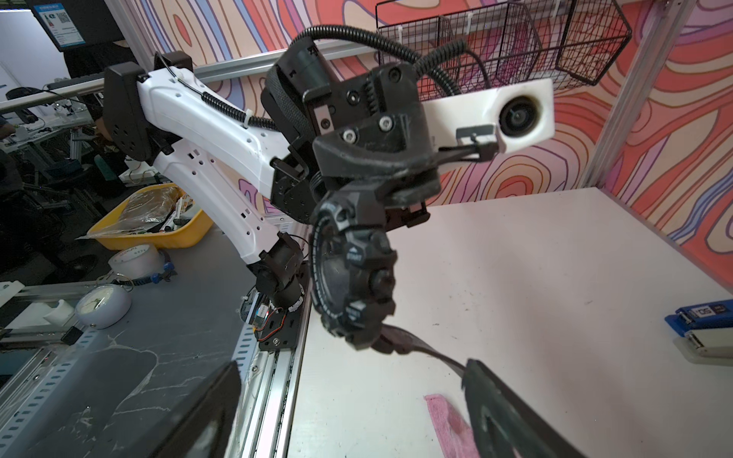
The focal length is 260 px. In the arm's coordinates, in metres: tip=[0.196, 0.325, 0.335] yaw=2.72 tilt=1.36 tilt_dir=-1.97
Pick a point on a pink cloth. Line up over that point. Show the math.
Pink cloth: pixel (454, 431)
Where the gripper would land: below the image
Error right in the image: about 0.100 m
Error up in the image: about 0.069 m
Image right, in the arm's axes = (cos(yaw), sin(yaw)) = (cos(2.72), sin(2.72)) = (-0.912, 0.409)
Image up, in the arm's axes = (-sin(yaw), cos(yaw)) = (-0.409, -0.912)
Move = error right * image right + error up * image up = 0.100 * (-0.912, 0.409) + 0.069 * (-0.409, -0.912) = (-0.119, -0.022) m
New position = tip + move = (0.196, 0.325) + (-0.119, -0.022) = (0.077, 0.303) m
Distance to move = sqrt((-0.119)^2 + (-0.022)^2) = 0.121 m
Lined up to begin with (within 0.02 m)? 0.121 >= 0.02, so no
